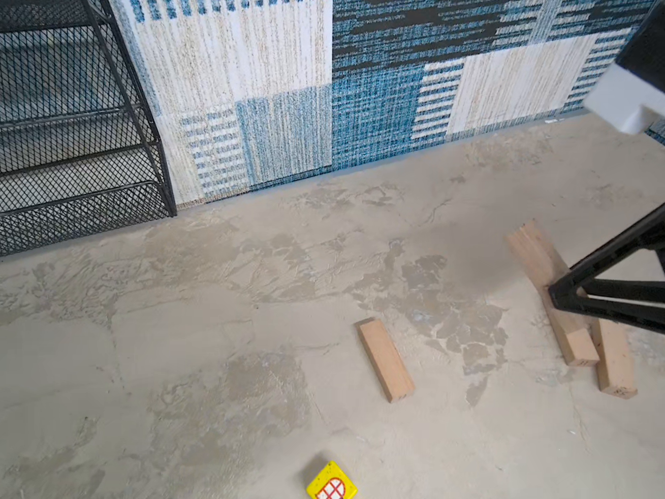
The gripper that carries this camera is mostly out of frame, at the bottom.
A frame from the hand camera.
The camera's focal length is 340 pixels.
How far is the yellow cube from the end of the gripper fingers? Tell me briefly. My estimate: 18.9 cm.
